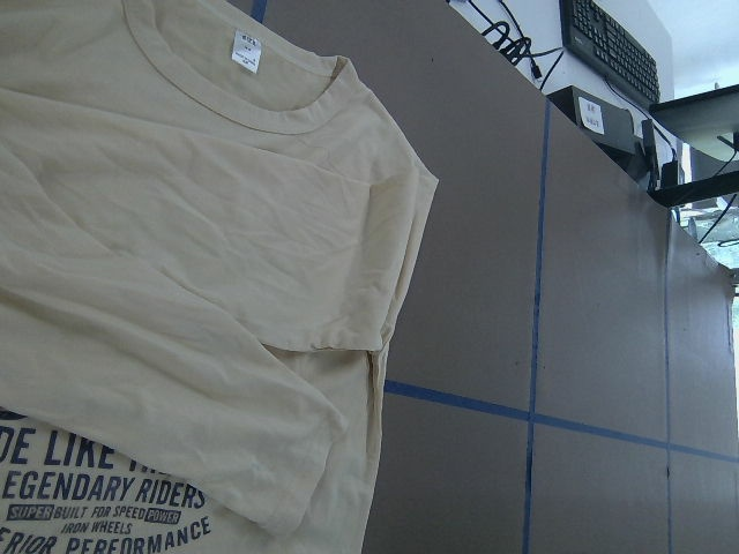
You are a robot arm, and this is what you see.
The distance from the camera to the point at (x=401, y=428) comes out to 439 millimetres.
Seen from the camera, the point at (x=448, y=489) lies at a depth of 470 millimetres.
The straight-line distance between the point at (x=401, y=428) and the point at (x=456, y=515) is 105 millimetres.
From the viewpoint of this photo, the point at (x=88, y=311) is 279 millimetres away.
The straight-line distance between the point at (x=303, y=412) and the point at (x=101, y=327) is 144 millimetres.
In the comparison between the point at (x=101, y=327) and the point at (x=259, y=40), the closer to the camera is the point at (x=101, y=327).
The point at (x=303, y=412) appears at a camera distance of 368 millimetres.
